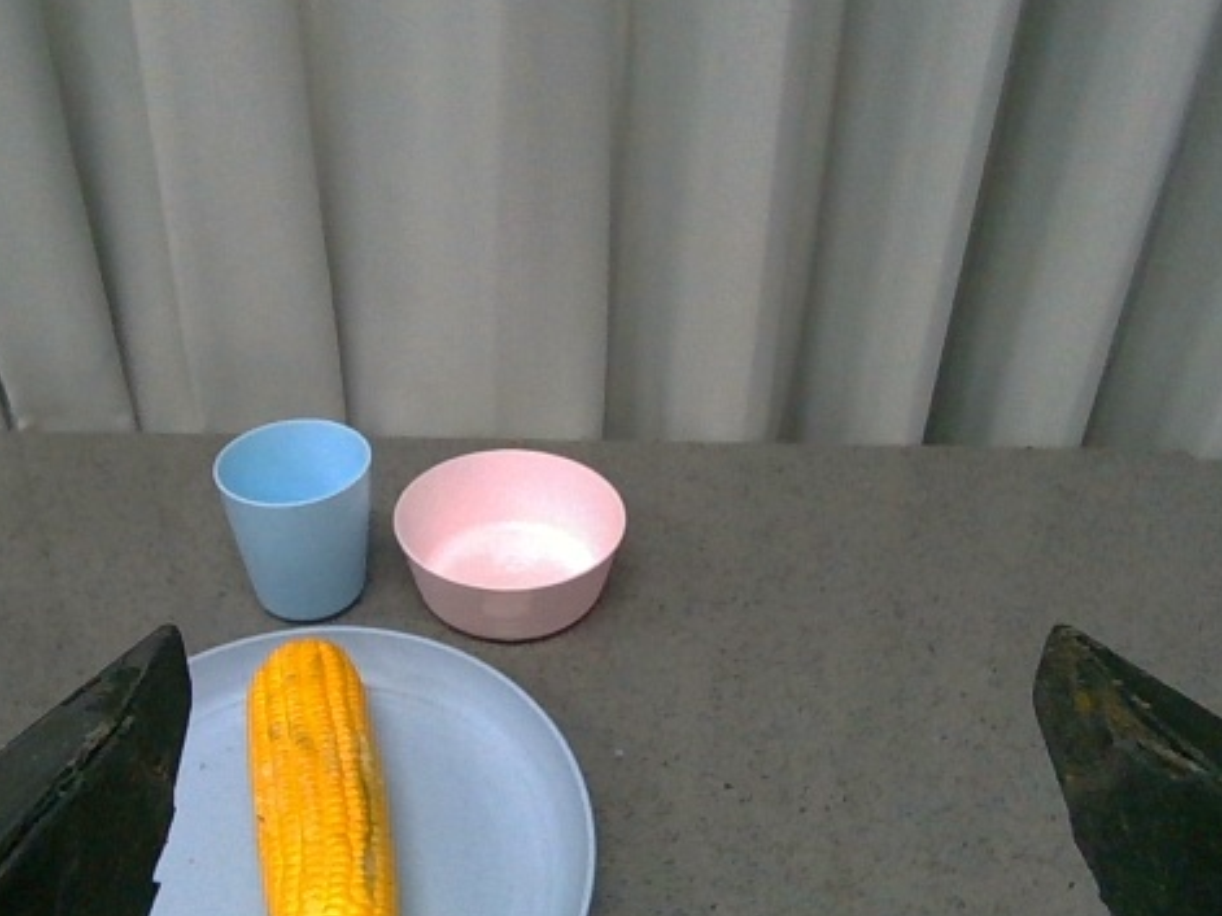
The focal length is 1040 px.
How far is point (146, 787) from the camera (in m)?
0.09
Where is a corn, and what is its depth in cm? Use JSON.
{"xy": [320, 818], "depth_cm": 37.1}
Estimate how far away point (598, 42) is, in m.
0.57
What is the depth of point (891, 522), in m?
0.60
